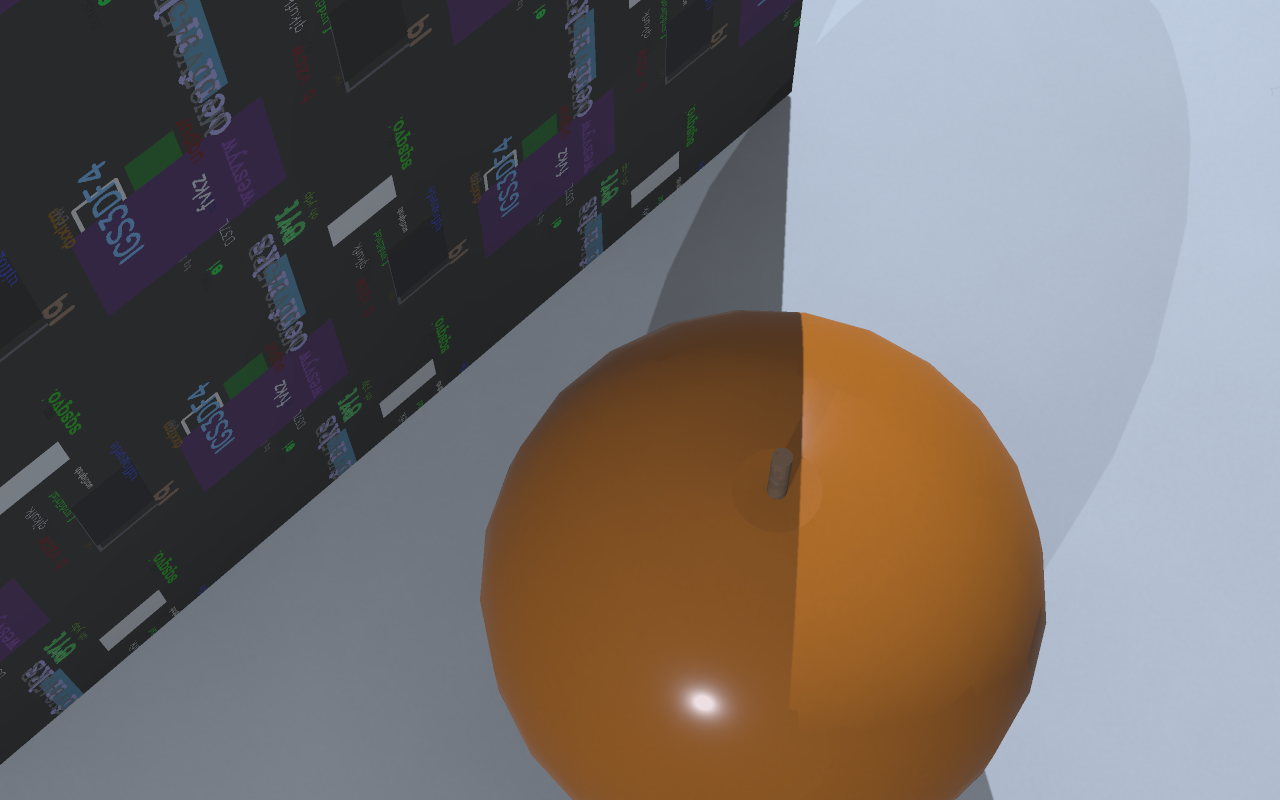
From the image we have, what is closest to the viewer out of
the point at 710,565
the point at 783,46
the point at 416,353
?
the point at 710,565

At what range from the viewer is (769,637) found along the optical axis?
0.766ft

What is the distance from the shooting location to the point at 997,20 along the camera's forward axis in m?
0.355

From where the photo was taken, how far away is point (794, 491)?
23.8 cm

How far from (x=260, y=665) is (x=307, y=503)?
0.028 metres

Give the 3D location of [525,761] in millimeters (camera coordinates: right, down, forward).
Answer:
(-18, 55, 297)

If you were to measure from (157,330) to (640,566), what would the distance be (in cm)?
6.8

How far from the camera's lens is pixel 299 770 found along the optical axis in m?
0.296

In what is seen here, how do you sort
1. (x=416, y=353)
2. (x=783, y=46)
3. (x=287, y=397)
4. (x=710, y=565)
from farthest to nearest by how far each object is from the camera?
(x=783, y=46), (x=416, y=353), (x=287, y=397), (x=710, y=565)

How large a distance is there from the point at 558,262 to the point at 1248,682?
129mm

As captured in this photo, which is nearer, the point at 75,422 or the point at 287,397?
the point at 75,422

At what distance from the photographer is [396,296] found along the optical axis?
0.287m

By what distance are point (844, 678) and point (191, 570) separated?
0.375ft

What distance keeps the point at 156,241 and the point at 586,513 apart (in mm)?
62

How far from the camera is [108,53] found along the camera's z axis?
20.0 centimetres

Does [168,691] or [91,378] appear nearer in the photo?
[91,378]

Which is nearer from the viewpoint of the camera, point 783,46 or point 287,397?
point 287,397

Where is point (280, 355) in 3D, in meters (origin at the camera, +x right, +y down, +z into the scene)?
(-0.051, -0.006, 0.272)

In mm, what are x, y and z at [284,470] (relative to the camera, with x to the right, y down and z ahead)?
(-55, 11, 299)

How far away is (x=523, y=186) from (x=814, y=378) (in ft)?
0.220

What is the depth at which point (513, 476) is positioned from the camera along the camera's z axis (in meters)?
0.261

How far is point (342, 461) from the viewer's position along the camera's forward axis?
0.313m

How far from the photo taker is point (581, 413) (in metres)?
0.255
